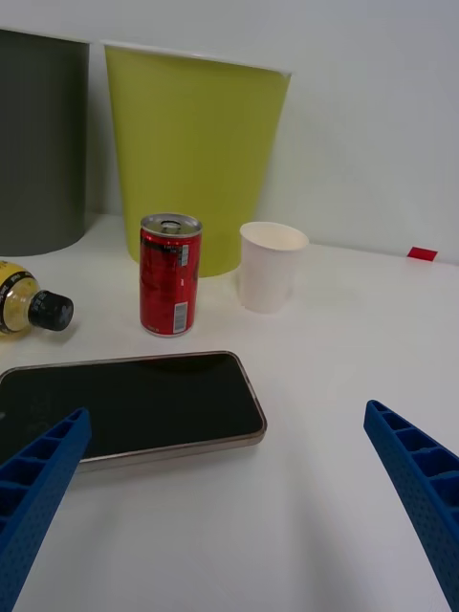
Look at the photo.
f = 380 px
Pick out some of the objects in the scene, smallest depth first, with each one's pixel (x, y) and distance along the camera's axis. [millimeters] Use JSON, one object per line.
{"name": "black smartphone", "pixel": [153, 407], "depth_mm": 235}
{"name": "red soda can", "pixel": [170, 243], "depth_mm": 298}
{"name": "yellow bottle", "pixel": [23, 304], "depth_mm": 304}
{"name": "dark gray bin", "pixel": [44, 80], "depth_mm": 360}
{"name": "yellow-green bin", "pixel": [194, 136], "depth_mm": 361}
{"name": "white paper cup", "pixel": [271, 257], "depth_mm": 365}

